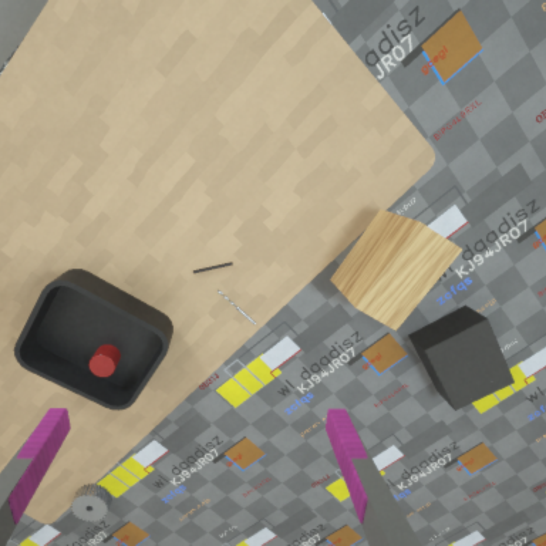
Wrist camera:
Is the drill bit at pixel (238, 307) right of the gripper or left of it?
right
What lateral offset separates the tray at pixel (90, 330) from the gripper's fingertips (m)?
left 0.124
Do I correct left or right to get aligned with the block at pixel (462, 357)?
right
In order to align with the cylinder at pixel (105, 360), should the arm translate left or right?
left
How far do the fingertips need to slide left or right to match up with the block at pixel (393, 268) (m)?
right 0.140
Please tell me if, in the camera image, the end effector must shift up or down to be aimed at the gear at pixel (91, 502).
down
